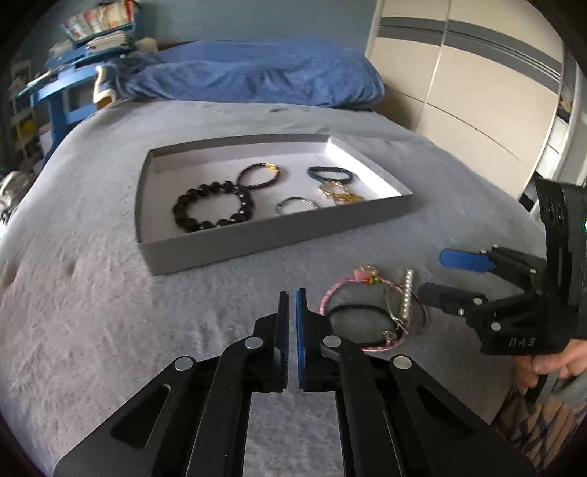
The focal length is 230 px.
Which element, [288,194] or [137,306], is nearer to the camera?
[137,306]

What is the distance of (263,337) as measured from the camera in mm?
80

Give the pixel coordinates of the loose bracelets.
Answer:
(370,312)

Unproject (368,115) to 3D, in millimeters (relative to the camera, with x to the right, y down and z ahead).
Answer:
(362, -610, 918)

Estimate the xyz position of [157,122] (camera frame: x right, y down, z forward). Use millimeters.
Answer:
(-352, -312, 447)

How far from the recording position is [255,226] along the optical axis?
0.531 ft

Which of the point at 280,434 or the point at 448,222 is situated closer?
the point at 280,434

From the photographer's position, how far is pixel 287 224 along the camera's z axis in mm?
176

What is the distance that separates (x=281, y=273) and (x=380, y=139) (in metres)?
0.583

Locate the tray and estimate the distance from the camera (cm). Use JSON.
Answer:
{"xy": [278, 238], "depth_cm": 18.4}

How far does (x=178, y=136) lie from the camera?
0.377 m

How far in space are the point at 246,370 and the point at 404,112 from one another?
6.168 feet

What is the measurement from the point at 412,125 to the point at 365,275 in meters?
1.684

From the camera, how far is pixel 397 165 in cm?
42.4

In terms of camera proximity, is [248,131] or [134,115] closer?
[248,131]

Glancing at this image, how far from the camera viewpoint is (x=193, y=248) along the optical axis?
0.485 ft

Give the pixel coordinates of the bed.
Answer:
[91, 257]

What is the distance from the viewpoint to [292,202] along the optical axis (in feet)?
0.809

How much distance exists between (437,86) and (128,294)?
70.37 inches

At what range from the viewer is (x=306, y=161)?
334 mm
